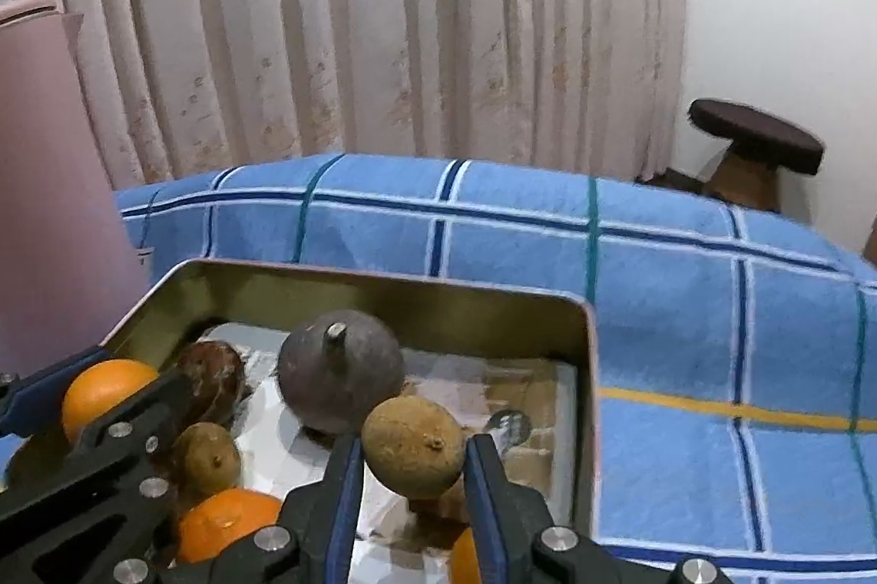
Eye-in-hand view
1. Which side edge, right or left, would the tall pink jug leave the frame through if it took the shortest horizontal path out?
left
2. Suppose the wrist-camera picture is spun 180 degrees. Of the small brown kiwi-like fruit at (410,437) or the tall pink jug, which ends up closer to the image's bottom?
the tall pink jug
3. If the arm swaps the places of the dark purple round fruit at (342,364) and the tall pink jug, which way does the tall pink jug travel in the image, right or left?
right
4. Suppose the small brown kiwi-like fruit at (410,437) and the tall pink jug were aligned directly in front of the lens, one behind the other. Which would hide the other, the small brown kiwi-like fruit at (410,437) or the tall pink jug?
the small brown kiwi-like fruit
